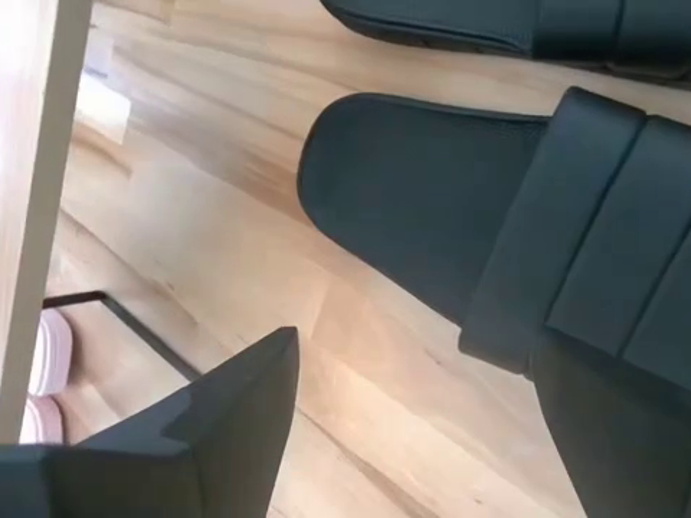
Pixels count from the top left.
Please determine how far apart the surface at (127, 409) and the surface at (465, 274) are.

14.8 inches

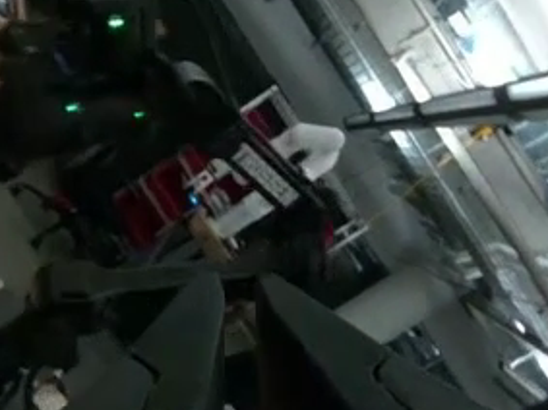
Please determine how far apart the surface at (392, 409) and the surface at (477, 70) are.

170.9 inches

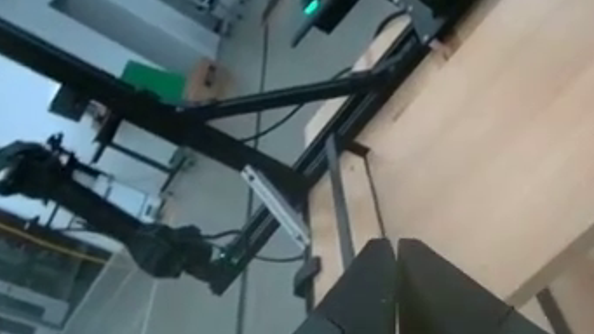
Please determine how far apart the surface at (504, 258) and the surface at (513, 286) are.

0.6 inches

